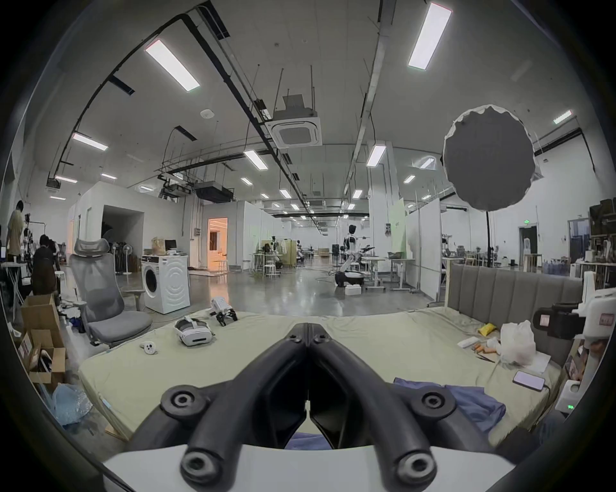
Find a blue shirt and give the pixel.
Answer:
[467, 397]

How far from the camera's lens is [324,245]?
7.735 meters

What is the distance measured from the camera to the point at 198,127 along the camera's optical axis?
4.779 metres

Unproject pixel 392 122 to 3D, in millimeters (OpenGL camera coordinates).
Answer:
(2819, 4157, -4766)

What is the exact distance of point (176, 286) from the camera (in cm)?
222.3

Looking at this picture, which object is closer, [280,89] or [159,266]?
[159,266]

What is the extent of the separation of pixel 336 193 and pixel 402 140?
12.794ft

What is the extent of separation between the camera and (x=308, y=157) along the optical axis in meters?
7.403

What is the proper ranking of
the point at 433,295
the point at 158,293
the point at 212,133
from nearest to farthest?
1. the point at 158,293
2. the point at 433,295
3. the point at 212,133

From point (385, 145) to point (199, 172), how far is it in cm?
743.5

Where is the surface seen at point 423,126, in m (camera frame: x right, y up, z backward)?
(3.905, 4.094, -4.508)

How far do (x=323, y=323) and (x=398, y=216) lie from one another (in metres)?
3.896

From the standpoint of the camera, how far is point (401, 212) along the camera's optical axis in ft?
13.091

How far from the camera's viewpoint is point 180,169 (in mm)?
4923

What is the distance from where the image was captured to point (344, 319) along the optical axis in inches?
45.60

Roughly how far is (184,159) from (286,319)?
8514 millimetres

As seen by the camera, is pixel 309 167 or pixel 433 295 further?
pixel 309 167

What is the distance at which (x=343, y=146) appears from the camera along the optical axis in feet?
21.251
